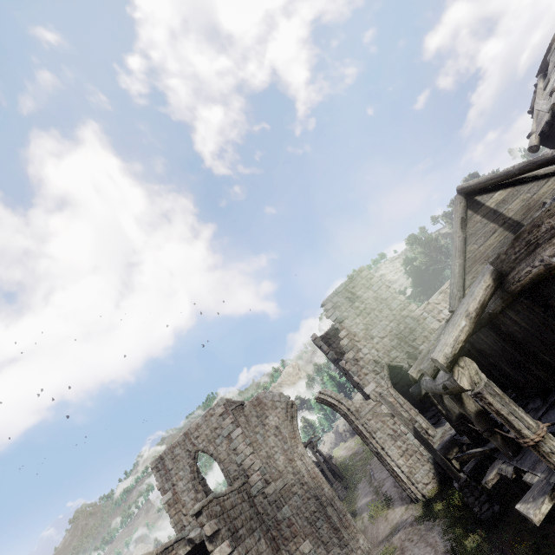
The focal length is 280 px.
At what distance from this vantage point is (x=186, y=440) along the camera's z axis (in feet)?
57.1

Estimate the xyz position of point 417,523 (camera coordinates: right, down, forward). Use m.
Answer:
(6.08, 10.68, 12.05)

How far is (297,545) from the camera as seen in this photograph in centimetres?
1357

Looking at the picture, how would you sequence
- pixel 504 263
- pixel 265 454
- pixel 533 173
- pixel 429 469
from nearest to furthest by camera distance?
1. pixel 504 263
2. pixel 533 173
3. pixel 429 469
4. pixel 265 454

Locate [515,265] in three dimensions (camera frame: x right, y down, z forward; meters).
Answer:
(4.62, -0.23, 5.39)

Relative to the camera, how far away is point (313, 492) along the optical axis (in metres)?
14.7

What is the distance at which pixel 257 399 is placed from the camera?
1767cm

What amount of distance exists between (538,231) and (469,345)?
634cm

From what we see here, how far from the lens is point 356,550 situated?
513 inches

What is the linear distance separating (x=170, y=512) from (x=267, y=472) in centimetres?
618

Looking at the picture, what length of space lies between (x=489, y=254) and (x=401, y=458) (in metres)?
11.0

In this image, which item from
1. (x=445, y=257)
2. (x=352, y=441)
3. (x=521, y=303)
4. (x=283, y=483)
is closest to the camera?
(x=521, y=303)

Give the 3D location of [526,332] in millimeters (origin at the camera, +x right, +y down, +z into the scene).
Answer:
(5857, 1294, 6520)

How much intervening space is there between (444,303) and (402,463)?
993 cm

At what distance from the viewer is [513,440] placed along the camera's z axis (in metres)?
6.62

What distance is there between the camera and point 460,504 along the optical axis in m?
10.7

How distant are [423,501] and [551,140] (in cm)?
1998

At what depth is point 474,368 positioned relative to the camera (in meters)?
5.54

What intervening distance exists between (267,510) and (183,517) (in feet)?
16.4

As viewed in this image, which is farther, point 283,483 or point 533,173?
point 283,483

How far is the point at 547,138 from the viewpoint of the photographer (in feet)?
51.1

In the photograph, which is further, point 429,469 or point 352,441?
point 352,441

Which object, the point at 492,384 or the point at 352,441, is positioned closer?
the point at 492,384
